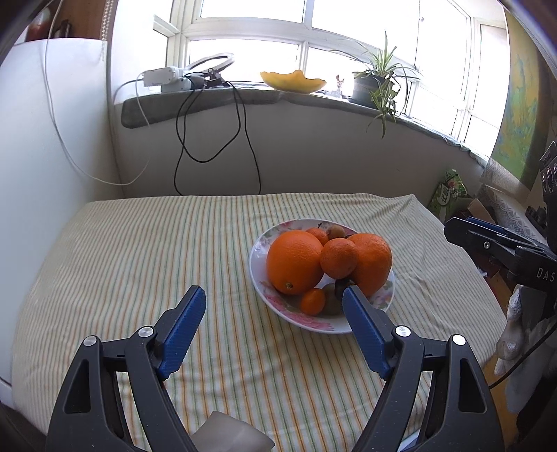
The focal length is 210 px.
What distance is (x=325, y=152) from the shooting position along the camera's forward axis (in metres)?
0.568

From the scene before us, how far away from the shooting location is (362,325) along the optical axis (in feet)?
0.273

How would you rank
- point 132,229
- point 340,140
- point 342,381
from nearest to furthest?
point 342,381
point 132,229
point 340,140

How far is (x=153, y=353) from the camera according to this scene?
0.203ft

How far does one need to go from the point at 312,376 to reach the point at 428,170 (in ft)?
2.729

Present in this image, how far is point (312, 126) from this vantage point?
1.680 ft

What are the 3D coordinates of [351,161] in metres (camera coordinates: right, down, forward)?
(0.235, -0.211, 0.594)

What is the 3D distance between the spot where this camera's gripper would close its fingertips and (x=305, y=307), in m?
0.084

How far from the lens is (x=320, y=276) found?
0.687 ft

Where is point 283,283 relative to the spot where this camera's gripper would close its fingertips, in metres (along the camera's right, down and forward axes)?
(0.009, 0.017, 0.075)

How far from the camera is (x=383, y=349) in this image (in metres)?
0.063

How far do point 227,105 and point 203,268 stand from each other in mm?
396

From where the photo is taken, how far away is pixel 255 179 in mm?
589

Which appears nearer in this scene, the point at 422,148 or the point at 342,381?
the point at 342,381

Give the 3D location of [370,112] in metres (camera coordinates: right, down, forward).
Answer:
(0.278, -0.340, 0.500)

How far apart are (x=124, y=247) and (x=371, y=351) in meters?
0.331

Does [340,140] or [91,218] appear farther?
[340,140]

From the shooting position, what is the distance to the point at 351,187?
0.656 metres

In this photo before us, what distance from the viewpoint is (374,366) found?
64mm

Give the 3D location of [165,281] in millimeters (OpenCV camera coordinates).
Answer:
(-135, 63, 236)

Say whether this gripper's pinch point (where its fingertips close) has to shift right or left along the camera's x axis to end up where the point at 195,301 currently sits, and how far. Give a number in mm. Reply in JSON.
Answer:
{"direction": "left", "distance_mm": 39}

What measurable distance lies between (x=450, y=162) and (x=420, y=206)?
0.477m

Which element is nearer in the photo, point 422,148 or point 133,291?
point 133,291

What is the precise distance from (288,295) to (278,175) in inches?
17.29

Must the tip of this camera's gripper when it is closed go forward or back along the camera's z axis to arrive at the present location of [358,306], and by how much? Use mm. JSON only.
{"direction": "back", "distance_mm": 39}

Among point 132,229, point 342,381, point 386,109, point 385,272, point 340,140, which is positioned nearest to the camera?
point 342,381

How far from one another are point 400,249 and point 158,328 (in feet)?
1.184
